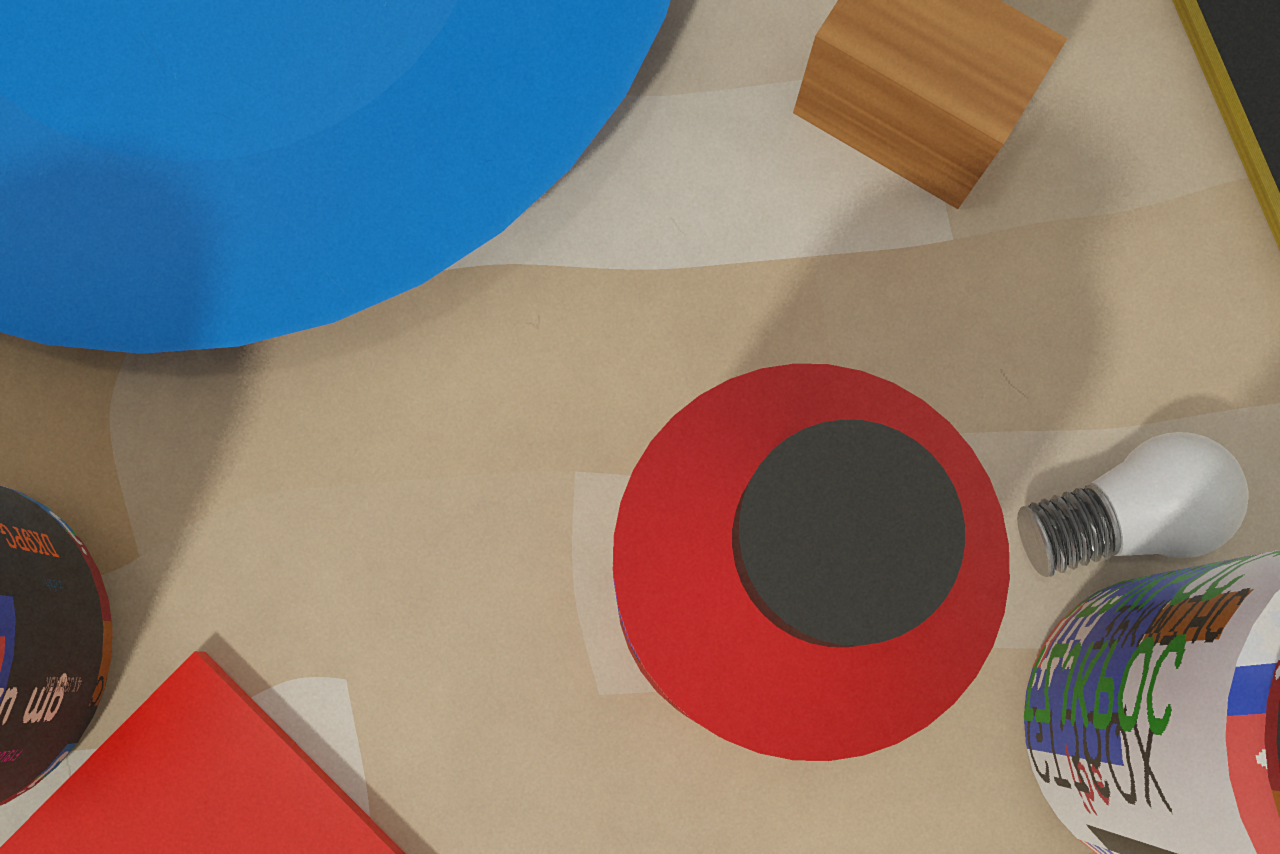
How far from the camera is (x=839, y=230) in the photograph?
0.342 metres

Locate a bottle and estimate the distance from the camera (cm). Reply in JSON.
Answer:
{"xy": [810, 562], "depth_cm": 18.8}

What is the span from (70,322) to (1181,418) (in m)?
0.253

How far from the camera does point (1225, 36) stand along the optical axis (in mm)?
343

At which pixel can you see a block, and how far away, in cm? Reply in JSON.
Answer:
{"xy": [926, 84], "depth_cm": 30.3}

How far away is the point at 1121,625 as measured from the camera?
27.4cm

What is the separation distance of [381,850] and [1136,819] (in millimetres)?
155

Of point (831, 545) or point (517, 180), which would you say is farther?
point (517, 180)

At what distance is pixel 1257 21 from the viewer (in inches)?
13.52

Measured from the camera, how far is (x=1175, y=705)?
9.08 inches

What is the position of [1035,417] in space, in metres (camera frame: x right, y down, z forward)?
(0.093, -0.002, 0.335)

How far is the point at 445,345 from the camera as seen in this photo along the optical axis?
1.104 feet

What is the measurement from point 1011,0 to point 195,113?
0.200 m

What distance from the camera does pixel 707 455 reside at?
220mm

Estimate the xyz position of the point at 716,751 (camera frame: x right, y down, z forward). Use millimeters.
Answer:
(17, 73, 321)

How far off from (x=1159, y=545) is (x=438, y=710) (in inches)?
6.42

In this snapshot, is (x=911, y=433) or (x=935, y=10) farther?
(x=935, y=10)

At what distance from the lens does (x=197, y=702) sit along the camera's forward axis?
0.314 metres
